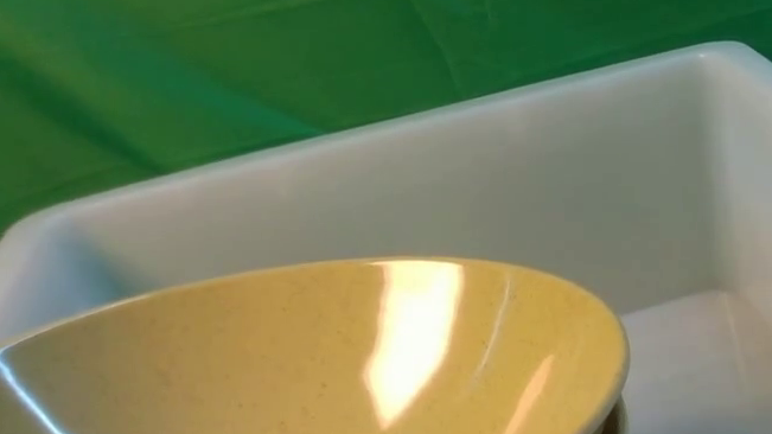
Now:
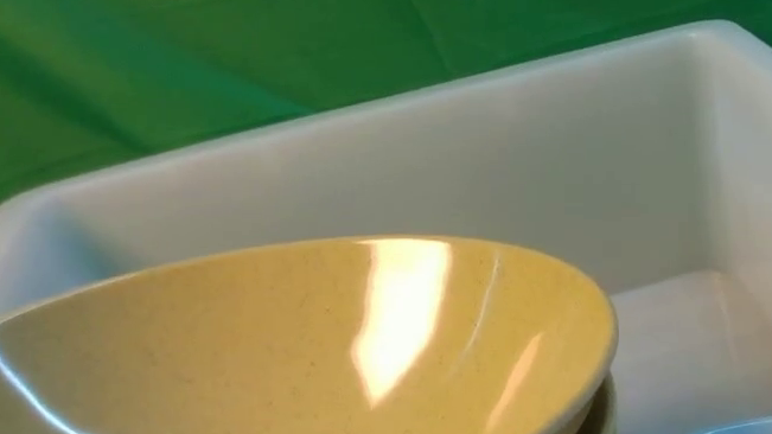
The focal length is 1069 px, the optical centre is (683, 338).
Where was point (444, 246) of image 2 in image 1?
[456, 267]
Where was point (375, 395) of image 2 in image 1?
[387, 416]
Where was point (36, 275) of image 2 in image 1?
[49, 294]
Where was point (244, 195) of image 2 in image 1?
[256, 214]
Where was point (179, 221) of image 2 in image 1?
[191, 240]
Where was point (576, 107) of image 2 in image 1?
[586, 128]
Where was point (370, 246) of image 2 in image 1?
[382, 267]
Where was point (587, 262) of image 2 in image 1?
[596, 282]
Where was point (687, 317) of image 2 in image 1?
[695, 336]
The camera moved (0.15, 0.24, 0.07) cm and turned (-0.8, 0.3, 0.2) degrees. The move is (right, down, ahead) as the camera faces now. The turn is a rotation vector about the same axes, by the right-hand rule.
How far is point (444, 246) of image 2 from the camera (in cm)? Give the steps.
In image 1: (456, 267)
Lens distortion: small
Corrected for the turn = (456, 267) rotated by (0.8, -0.3, -0.2) degrees = (450, 253)
Parallax in y = 253 - 246 = 7 px, too small to triangulate
Estimated depth ≈ 40.0 cm
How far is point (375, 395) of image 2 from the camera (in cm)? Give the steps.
In image 1: (387, 416)
Lens distortion: small
Corrected for the turn = (387, 416) rotated by (0.8, -0.3, -0.2) degrees = (381, 402)
Parallax in y = 402 - 395 = 7 px, too small to triangulate
Estimated depth ≈ 39.1 cm
